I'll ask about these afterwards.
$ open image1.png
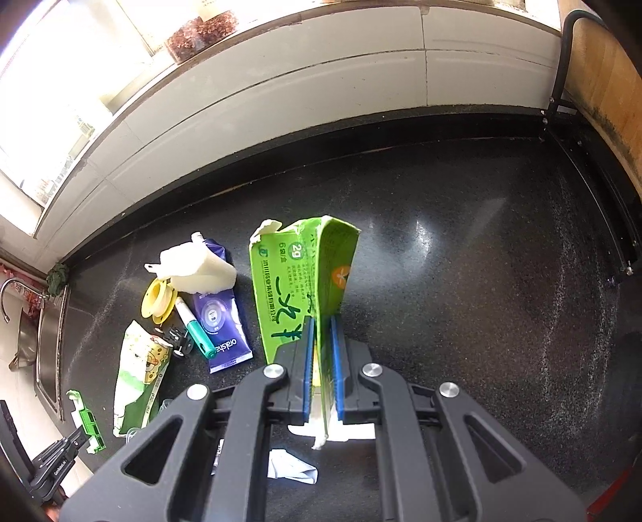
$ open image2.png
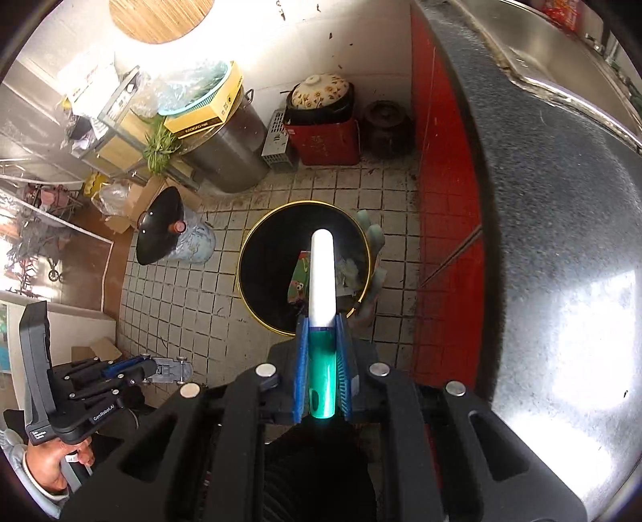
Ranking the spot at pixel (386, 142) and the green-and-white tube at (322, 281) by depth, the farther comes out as the spot at pixel (386, 142).
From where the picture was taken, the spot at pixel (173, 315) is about 1094 mm away.
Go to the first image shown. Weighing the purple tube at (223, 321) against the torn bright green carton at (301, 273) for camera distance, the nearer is the torn bright green carton.
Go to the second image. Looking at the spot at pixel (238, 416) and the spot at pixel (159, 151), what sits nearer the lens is the spot at pixel (238, 416).
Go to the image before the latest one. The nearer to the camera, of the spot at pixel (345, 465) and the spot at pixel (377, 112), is the spot at pixel (345, 465).
